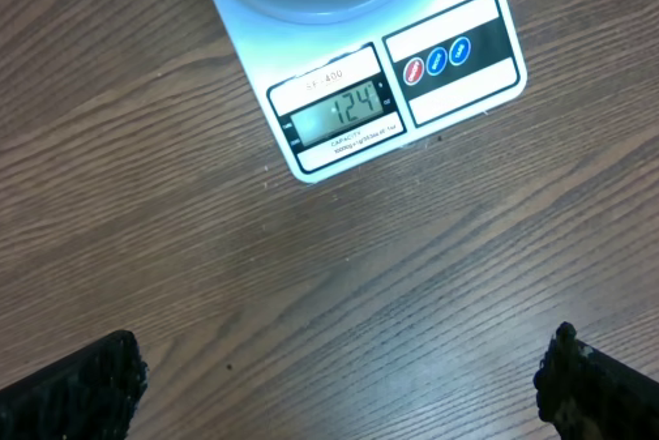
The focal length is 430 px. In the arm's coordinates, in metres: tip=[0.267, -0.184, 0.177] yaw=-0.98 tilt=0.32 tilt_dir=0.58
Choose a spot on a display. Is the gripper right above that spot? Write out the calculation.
Display: at (352, 106)
Where the gripper would land: (347, 218)
Gap right in the image: about 0.002 m
Gap up in the image: about 0.071 m
Image right, in the arm's axes = (cos(yaw), sin(yaw)) = (cos(-0.98), sin(-0.98)) = (0.557, -0.830)
Image up, in the arm's axes = (-sin(yaw), cos(yaw)) = (0.830, 0.557)
Move = gap right * image right + gap up * image up = 0.002 * (0.557, -0.830) + 0.071 * (0.830, 0.557) = (0.060, 0.038) m
New position = tip + move = (0.267, -0.184) + (0.060, 0.038) = (0.327, -0.146) m
Distance to move = sqrt(0.060^2 + 0.038^2) = 0.071 m
Lined up (within 0.02 m)? 0.071 >= 0.02, so no
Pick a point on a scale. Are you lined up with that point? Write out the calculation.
Scale: at (379, 50)
Where the gripper would land: (347, 218)
Gap right in the image: about 0.017 m
Gap up in the image: about 0.102 m
Image right, in the arm's axes = (cos(yaw), sin(yaw)) = (cos(-0.98), sin(-0.98)) = (0.557, -0.830)
Image up, in the arm's axes = (-sin(yaw), cos(yaw)) = (0.830, 0.557)
Move = gap right * image right + gap up * image up = 0.017 * (0.557, -0.830) + 0.102 * (0.830, 0.557) = (0.094, 0.043) m
New position = tip + move = (0.267, -0.184) + (0.094, 0.043) = (0.361, -0.141) m
Distance to move = sqrt(0.094^2 + 0.043^2) = 0.103 m
Lined up (within 0.02 m)? 0.103 >= 0.02, so no
